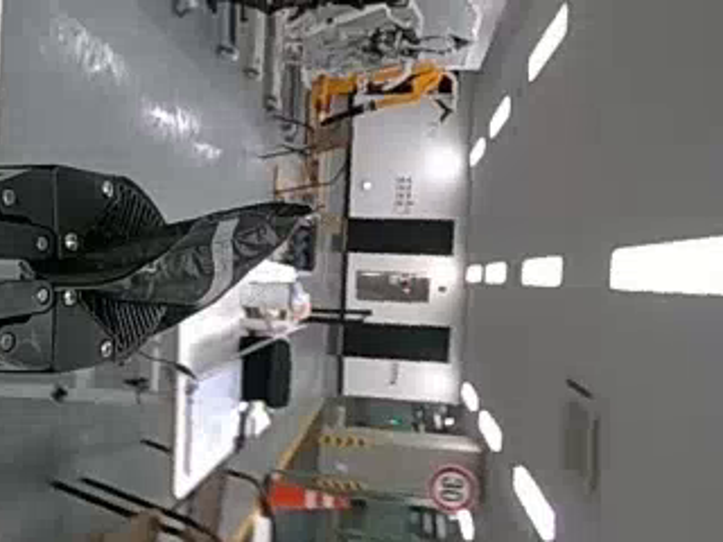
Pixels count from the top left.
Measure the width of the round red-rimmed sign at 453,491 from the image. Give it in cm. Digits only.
44.2
